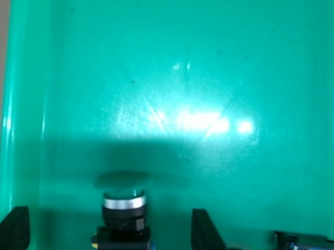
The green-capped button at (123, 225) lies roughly 1.1 centimetres from the fingertips.
